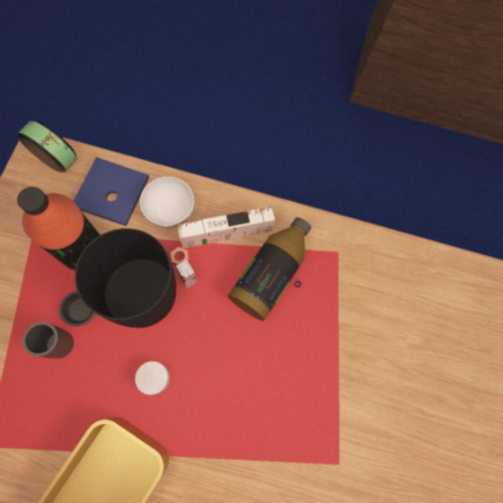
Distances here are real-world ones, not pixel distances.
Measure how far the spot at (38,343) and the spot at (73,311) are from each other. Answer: 66 millimeters
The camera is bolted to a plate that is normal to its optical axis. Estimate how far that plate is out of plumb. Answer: 72°
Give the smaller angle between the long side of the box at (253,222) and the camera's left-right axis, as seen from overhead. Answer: 13°
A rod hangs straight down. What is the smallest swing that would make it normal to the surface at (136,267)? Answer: 0°
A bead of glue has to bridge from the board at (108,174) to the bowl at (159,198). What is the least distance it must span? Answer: 19 millimeters
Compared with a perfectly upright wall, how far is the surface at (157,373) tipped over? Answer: 90°
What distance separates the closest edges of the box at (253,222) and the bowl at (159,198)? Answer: 7 millimeters
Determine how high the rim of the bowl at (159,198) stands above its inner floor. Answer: 36 millimeters
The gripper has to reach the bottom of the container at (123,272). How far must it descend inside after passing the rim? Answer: 118 millimeters
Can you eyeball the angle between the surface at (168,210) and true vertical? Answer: 90°
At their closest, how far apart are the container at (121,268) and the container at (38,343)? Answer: 54 millimeters
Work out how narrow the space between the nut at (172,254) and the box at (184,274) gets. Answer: 12 millimeters
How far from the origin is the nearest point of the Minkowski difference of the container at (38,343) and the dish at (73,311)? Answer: 8 millimeters
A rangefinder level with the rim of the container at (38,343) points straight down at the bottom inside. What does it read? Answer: 70 millimeters
